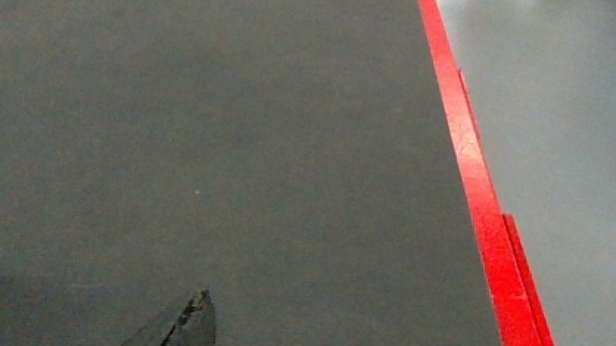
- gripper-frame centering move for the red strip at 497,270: right 6.8 centimetres / down 23.6 centimetres
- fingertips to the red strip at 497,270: 36.2 centimetres
